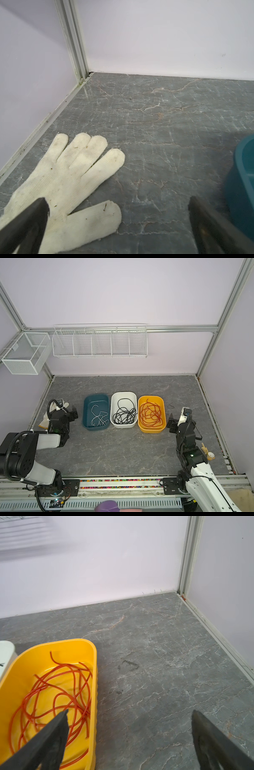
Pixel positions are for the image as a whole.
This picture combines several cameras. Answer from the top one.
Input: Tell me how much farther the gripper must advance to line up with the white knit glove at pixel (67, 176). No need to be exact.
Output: Around 4 inches to go.
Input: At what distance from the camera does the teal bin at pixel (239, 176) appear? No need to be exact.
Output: Somewhere near 5 inches.
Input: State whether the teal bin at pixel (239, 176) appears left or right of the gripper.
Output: The teal bin at pixel (239, 176)? right.
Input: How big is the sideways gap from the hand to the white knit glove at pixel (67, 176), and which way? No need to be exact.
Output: It's 3 inches to the left.
